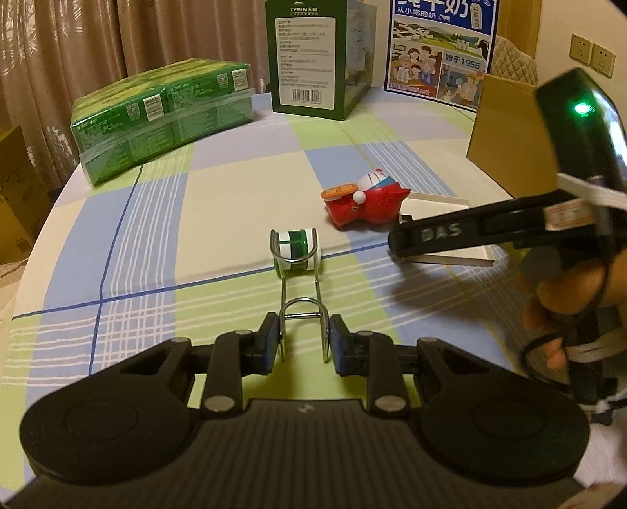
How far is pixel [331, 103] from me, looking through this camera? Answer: Close to 16.1 inches.
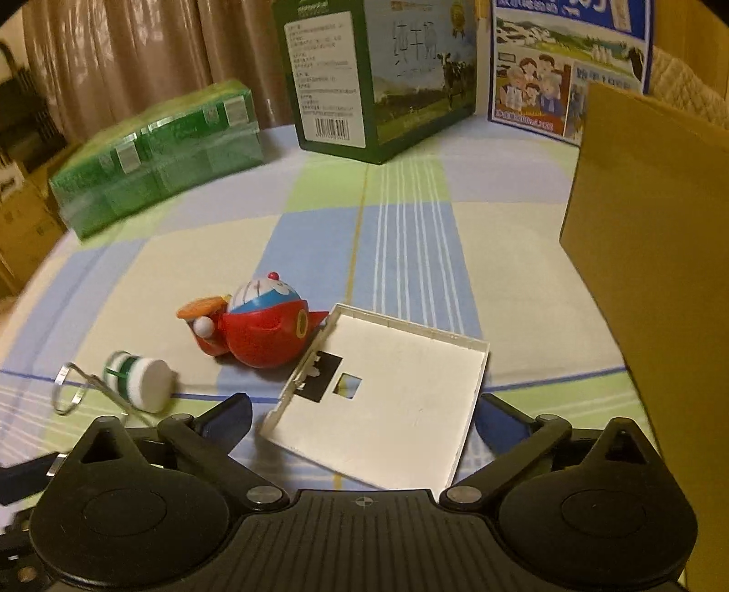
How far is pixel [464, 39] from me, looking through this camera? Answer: Close to 13.3 inches.
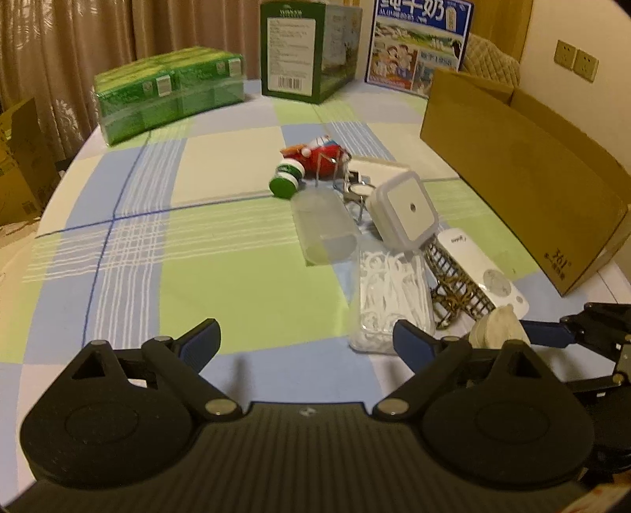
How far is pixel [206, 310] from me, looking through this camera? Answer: Close to 8.4 inches.
